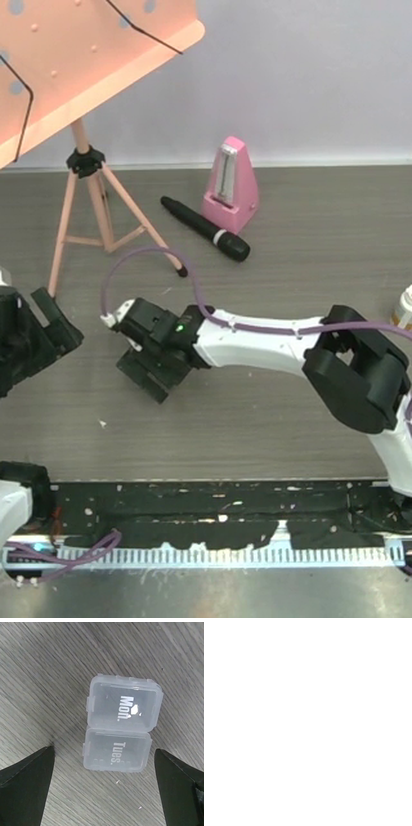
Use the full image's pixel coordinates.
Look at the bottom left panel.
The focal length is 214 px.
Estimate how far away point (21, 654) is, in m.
0.12
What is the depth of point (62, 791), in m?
0.17
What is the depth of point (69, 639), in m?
0.12
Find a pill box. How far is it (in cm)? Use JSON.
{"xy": [120, 730], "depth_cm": 12.6}
